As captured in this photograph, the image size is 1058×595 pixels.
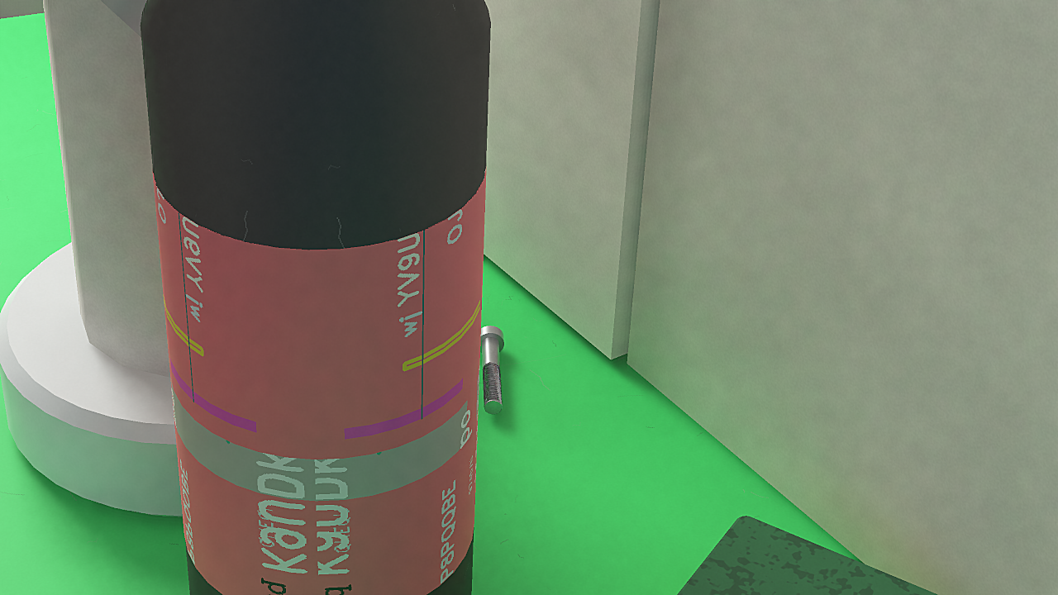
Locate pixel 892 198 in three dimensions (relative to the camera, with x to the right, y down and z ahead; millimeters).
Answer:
(95, -26, 473)

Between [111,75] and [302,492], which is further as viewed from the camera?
[111,75]

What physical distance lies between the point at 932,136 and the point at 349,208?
0.16 m

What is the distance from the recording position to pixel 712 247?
54.6 cm

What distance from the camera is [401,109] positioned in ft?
1.22

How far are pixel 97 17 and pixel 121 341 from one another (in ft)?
0.35

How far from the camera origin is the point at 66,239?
656 mm

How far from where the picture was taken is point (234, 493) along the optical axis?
0.43m

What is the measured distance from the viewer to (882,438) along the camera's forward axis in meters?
0.51

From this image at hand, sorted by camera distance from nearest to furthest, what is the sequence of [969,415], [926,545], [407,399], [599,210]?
[407,399]
[969,415]
[926,545]
[599,210]

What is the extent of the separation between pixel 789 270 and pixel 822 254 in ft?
0.06

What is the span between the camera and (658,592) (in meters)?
0.52

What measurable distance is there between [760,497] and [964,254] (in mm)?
127

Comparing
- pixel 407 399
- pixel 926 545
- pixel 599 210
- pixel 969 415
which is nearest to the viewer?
pixel 407 399

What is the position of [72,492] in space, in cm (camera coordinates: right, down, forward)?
(-13.7, 5.9, 54.2)

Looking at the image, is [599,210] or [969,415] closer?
[969,415]

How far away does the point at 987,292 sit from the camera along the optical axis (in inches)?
17.87

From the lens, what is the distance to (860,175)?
48.0cm

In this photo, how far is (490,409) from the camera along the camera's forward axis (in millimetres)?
578

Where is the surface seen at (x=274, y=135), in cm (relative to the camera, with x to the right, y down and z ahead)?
(-5.2, -3.3, 36.9)

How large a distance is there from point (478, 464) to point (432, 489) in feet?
0.41

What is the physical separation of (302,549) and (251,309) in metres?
0.07

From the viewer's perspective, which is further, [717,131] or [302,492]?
[717,131]
